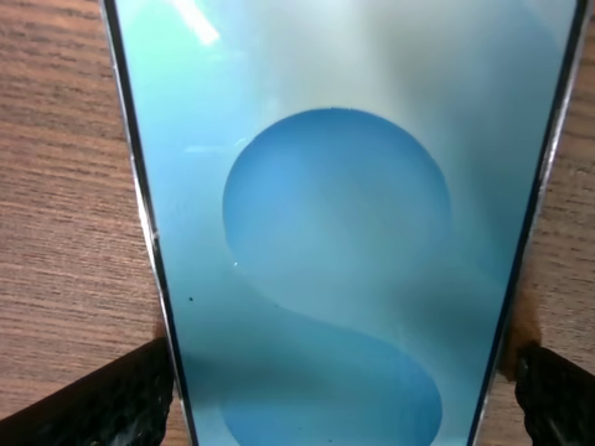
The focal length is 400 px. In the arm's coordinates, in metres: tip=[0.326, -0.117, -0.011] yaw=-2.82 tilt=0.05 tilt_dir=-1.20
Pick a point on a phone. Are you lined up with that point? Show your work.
Phone: pixel (343, 122)
Going straight down, the gripper lands at: (347, 366)
Offset right in the picture ≈ -0.001 m
Offset up in the picture ≈ 0.058 m
Picture right, in the arm's axes = (cos(yaw), sin(yaw)) = (cos(-2.82), sin(-2.82)) = (-0.949, -0.316)
Picture up, in the arm's axes = (-sin(yaw), cos(yaw)) = (0.316, -0.949)
Move = offset right · picture right + offset up · picture up = -0.001 · (-0.949, -0.316) + 0.058 · (0.316, -0.949) = (0.019, -0.055) m
Target = tip + move = (0.326, -0.117) + (0.019, -0.055) = (0.345, -0.172) m
Distance to move = √(0.019² + (-0.055)²) = 0.058 m
Lined up (within 0.02 m)? 0.058 ≥ 0.02, so no
